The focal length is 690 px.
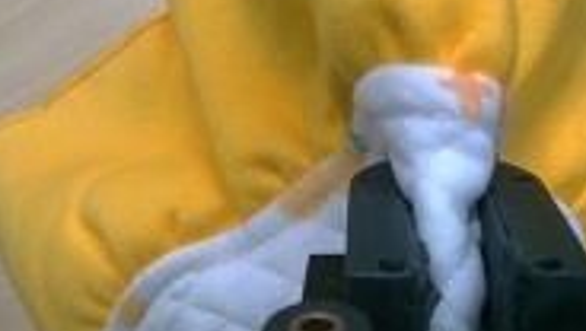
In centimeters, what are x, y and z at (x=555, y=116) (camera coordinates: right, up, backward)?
(4.6, 0.9, -11.6)

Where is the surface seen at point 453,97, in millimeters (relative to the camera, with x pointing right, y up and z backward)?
(21, 9, -90)

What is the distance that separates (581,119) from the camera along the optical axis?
0.384 feet

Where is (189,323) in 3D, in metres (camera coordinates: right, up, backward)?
(-0.016, -0.025, -0.113)

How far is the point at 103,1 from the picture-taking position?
39.5 cm

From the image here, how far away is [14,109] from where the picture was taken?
14.03 inches

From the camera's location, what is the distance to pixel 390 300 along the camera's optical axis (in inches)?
3.02

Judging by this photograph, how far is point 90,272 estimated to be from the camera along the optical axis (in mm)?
140

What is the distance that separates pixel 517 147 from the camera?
0.118 m

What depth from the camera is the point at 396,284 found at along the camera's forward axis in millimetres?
76

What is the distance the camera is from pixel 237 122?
13.2 centimetres

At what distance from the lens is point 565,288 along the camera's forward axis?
0.074m
